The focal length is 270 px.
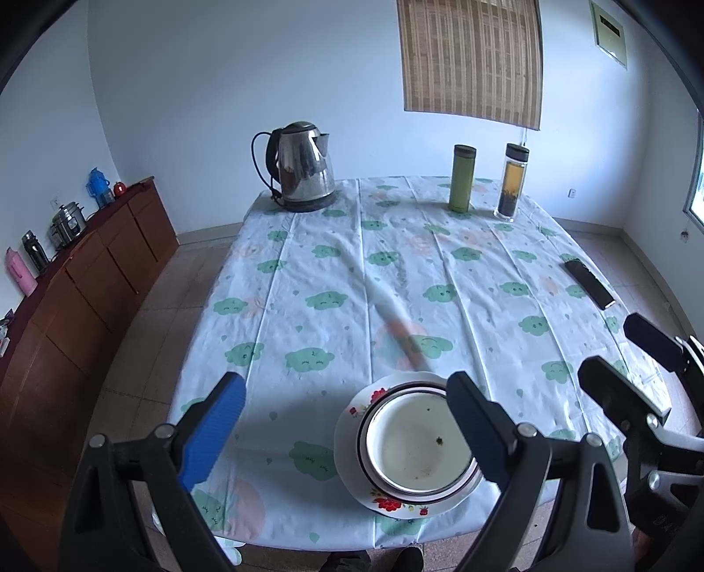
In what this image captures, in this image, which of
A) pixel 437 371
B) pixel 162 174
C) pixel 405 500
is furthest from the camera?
pixel 162 174

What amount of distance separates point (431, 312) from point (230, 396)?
0.385 metres

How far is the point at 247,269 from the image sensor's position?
555 mm

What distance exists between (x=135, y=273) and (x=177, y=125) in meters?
1.229

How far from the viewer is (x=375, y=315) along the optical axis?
43.8 cm

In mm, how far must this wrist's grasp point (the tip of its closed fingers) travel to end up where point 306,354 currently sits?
276

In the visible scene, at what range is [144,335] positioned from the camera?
1.488 m

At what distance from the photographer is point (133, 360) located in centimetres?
134.4

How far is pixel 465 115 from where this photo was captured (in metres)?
1.492

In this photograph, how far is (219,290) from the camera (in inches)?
20.25

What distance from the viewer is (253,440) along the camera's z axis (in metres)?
0.304

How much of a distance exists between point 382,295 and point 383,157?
171.0 centimetres

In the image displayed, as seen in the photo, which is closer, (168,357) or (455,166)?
(455,166)

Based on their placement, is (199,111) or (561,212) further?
(561,212)

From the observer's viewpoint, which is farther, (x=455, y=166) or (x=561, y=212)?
(x=561, y=212)

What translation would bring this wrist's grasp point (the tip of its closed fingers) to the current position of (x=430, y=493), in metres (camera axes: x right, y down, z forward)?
(0.074, 0.129, 0.048)

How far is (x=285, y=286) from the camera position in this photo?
50.7cm

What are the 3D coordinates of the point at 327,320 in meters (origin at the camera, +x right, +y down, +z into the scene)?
(-0.028, 0.033, 0.439)

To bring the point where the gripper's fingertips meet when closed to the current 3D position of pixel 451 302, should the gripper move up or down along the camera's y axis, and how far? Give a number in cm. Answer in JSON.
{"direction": "up", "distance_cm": 3.2}

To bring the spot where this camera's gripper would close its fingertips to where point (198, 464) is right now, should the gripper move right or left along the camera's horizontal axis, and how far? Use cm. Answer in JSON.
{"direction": "left", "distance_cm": 4.8}

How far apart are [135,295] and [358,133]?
208.6 cm

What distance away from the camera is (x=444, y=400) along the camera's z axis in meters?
0.251

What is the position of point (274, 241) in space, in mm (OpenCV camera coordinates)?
(-168, -143, 623)

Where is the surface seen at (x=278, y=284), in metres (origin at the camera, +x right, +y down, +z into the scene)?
(-0.128, -0.033, 0.513)

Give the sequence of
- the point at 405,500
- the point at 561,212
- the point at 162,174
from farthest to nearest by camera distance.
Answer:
the point at 561,212, the point at 162,174, the point at 405,500

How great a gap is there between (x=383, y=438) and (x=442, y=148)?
2.058 meters

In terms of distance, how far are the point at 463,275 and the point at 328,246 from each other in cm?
29.2
